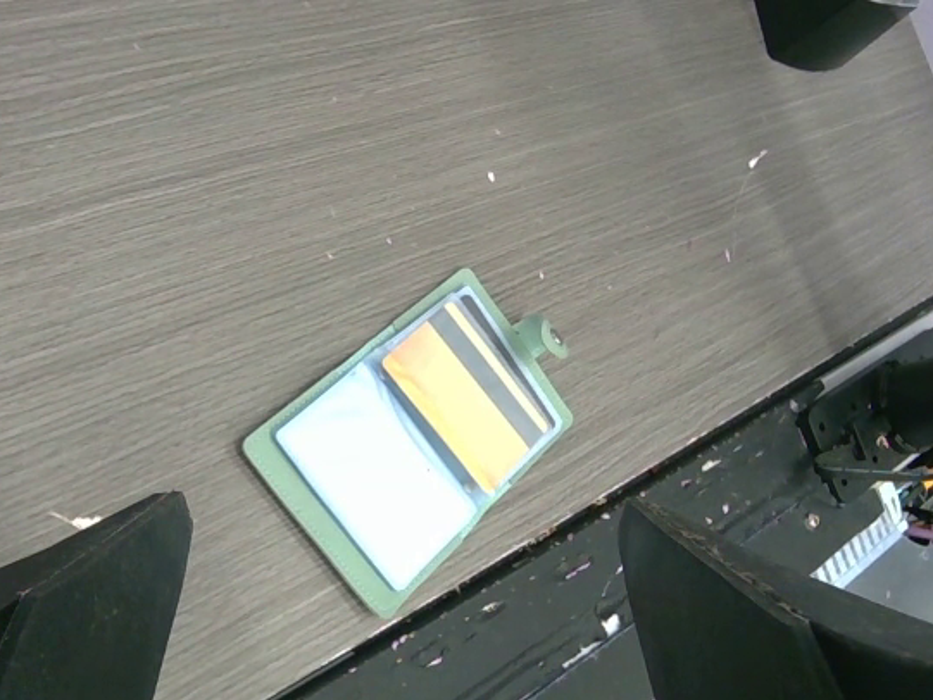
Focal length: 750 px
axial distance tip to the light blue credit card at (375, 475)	12.2 cm
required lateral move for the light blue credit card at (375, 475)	left
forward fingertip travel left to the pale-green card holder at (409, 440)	14.1 cm
